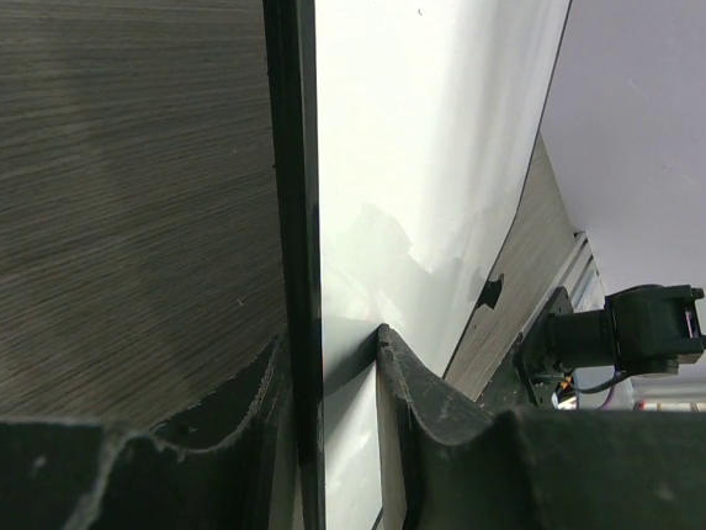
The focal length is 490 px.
Operator: Let me know the depth of the point at (559, 295). (Unit: centimetres) Digits only.
Robot: 61.5
Operator: If I'm looking through this camera, how far away is the point at (256, 390) (centimetres)? Digits only.
Robot: 9.4
Operator: What's the range from the camera to the point at (646, 401) (centimetres)? Digits only.
Robot: 86.4
Operator: Could you estimate how far the point at (562, 165) is from the camera (centimetres)? Digits only.
Robot: 77.0
Operator: What's the depth to the point at (253, 296) (centimetres)? Digits only.
Robot: 25.8
Operator: In this image, is the point at (14, 146) over 8 cm away from the camera? (Y/N)
Robot: Y
Operator: Find the depth of the point at (64, 312). (Unit: centimetres) Digits only.
Robot: 18.6
